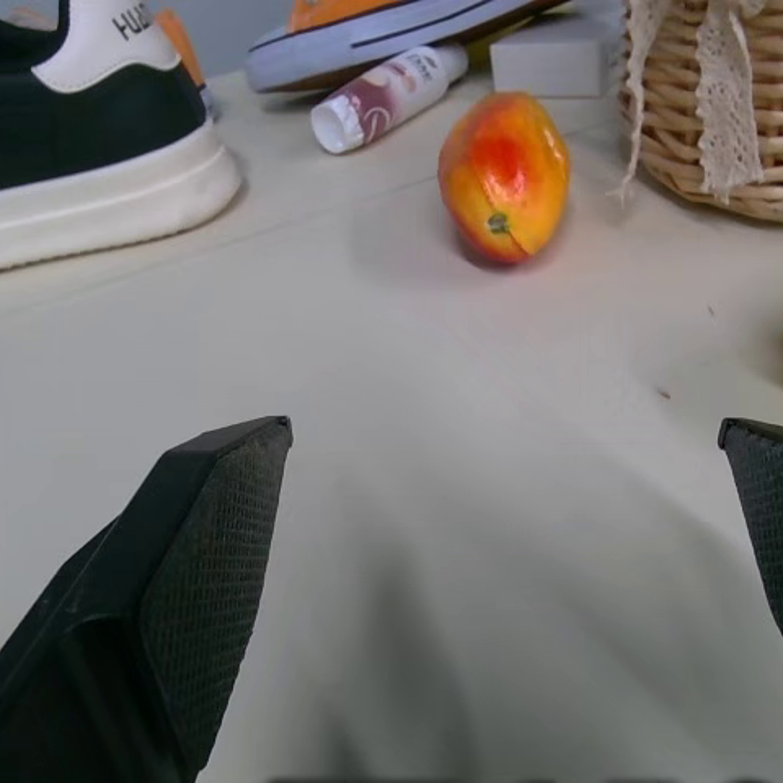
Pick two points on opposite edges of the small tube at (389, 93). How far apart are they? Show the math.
Actual size ≈ 3.5 cm
Edges: (374, 69), (406, 120)
Apparent size = √((406 - 374)² + (120 - 69)²) = 60 px
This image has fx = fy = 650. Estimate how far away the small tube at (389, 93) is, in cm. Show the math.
Distance from the camera = focal length · actual size / apparent size = 650 · 3.5 / 60 = 37.9 cm
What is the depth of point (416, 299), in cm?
25.5
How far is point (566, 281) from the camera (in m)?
0.249
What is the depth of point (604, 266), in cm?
25.3
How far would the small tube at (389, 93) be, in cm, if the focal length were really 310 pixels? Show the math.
Distance from the camera = focal length · actual size / apparent size = 310 · 3.5 / 60 = 18.1 cm
